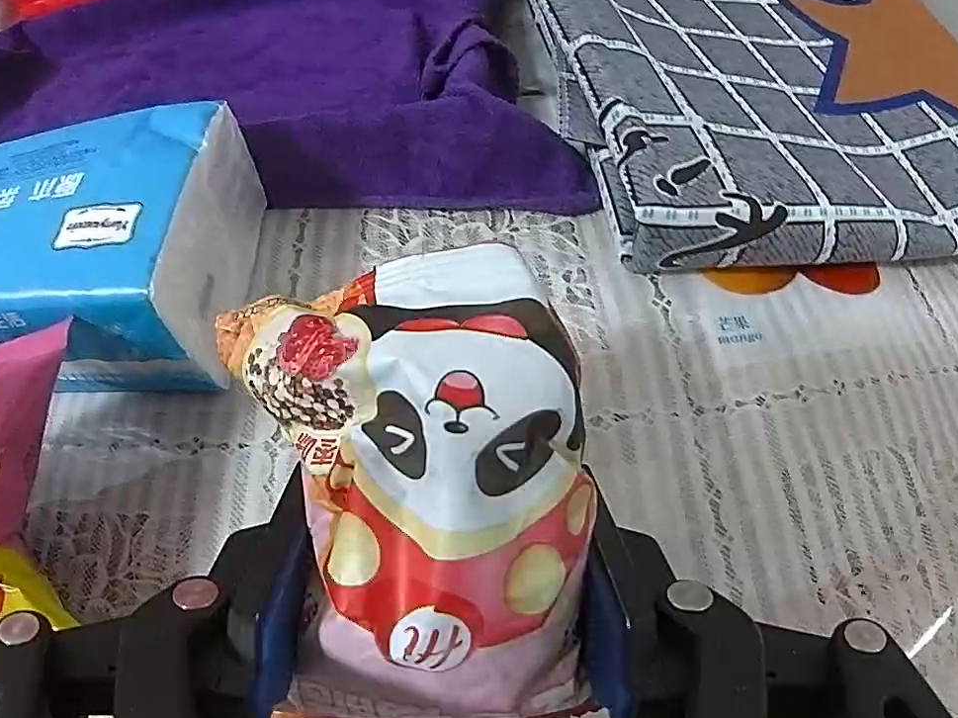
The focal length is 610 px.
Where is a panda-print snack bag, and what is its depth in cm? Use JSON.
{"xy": [461, 503], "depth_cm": 7.7}
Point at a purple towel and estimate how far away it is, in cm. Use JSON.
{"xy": [273, 78], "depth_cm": 28.7}
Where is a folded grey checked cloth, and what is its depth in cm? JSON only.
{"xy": [777, 48], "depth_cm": 25.2}
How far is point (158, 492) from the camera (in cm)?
16.4
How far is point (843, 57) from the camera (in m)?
0.246
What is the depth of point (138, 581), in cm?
14.7
